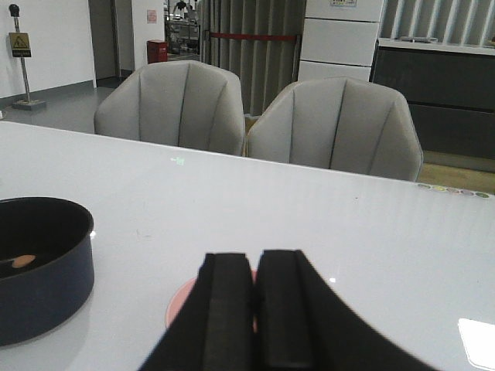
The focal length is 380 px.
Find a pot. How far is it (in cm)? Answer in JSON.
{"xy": [39, 294], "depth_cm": 36.9}
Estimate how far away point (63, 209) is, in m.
0.482
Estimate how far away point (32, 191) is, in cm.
70.0
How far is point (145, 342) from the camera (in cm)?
40.0
